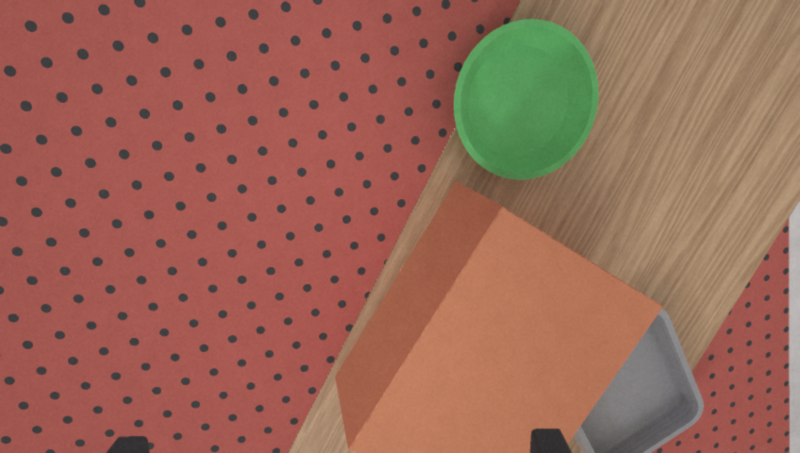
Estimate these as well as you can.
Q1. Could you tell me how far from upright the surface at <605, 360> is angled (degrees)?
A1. approximately 90 degrees

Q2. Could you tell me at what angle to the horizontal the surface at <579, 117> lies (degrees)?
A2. approximately 54 degrees

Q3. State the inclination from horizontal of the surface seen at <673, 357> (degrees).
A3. approximately 89 degrees

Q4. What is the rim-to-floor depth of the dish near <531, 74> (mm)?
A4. approximately 9 mm

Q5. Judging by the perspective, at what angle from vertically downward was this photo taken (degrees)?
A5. approximately 20 degrees

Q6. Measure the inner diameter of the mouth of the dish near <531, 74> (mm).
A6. approximately 64 mm

